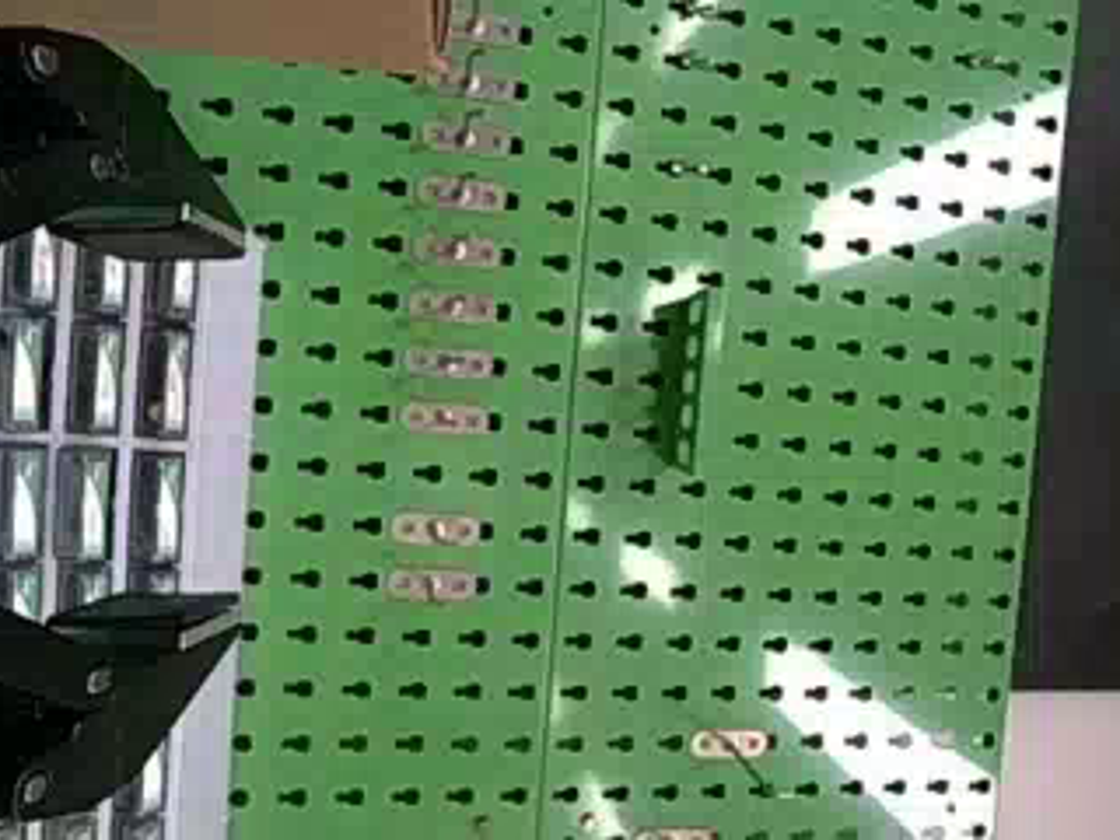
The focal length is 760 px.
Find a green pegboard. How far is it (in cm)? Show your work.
Location: (782, 159)
Edges: (257, 420), (1034, 420)
Span in the image = 1034 - 257 = 777 px
Physical span ≈ 85.1 cm
Distance from the camera = focal length * physical span / span in the image = 760 * 85.1 / 777 = 83.2 cm
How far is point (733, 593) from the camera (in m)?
0.84
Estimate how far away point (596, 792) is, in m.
0.81
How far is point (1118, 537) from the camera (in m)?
1.80
